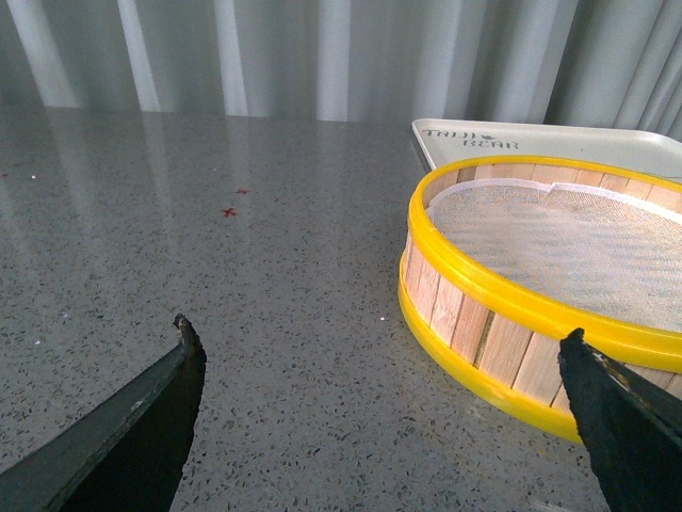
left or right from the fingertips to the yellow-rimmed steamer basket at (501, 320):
right
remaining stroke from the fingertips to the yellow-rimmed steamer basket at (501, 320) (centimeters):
7.5
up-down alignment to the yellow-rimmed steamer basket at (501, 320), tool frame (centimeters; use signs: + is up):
-4.9
